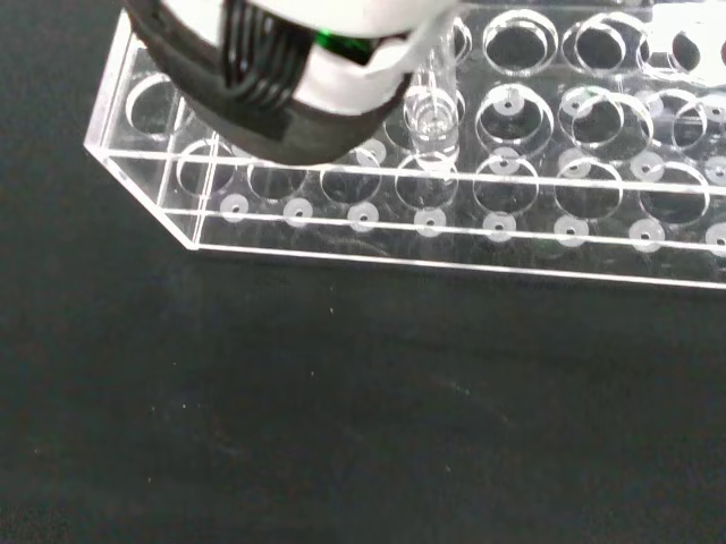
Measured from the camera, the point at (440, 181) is 249 millimetres away.
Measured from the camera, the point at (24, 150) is 280 millimetres away.
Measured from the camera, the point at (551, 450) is 218 millimetres away.
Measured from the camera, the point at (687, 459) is 213 millimetres away.
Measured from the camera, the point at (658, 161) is 241 millimetres away.
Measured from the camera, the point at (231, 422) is 233 millimetres away.
